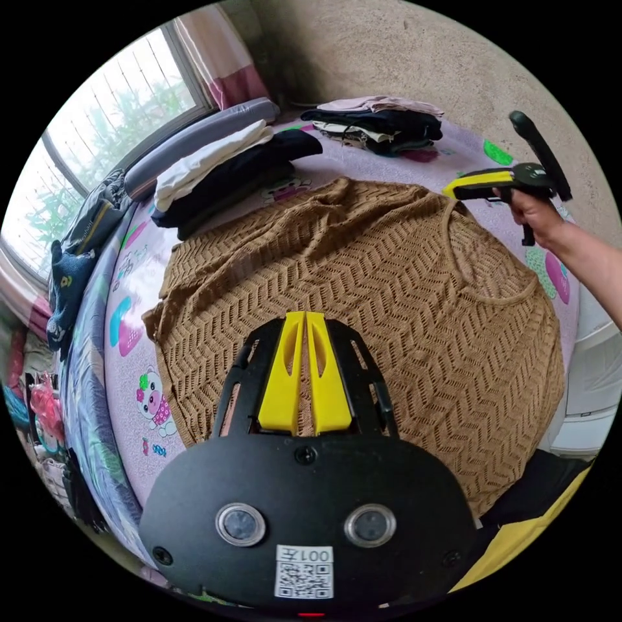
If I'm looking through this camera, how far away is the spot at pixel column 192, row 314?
Approx. 27.5 cm.
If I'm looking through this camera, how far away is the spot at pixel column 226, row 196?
Approx. 34.1 cm.
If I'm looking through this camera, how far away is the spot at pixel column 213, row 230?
Approx. 35.1 cm.
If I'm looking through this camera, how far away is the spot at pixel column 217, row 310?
Approx. 27.1 cm.
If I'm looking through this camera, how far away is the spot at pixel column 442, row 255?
Approx. 23.6 cm.
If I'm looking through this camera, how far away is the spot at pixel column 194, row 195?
Approx. 29.2 cm.
